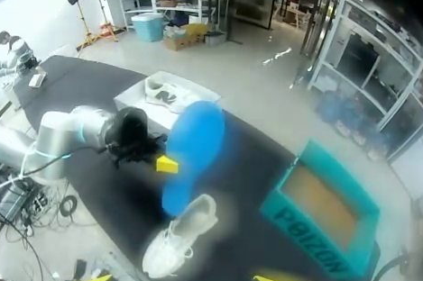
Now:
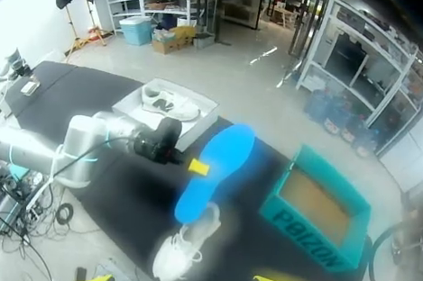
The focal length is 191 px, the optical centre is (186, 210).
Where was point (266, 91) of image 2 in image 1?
[277, 91]
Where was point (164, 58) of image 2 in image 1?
[175, 54]
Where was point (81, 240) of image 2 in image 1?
[83, 232]
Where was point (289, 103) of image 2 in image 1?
[300, 103]
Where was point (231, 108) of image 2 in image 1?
[239, 104]
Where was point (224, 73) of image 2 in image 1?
[234, 71]
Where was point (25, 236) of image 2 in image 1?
[29, 226]
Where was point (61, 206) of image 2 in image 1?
[65, 198]
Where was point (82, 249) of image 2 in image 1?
[83, 241]
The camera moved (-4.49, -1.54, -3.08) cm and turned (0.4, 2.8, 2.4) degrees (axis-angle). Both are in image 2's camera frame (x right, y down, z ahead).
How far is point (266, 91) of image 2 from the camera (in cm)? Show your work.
In image 1: (277, 91)
Lens distortion: too large to triangulate
Estimated depth ≈ 201.1 cm
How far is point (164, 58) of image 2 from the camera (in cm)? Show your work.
In image 1: (175, 54)
Lens distortion: too large to triangulate
Estimated depth ≈ 230.5 cm
